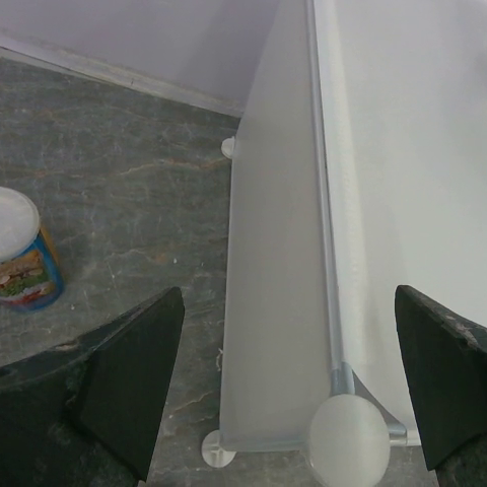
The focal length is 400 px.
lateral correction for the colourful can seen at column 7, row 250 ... Left
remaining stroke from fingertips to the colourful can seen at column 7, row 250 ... 112 mm
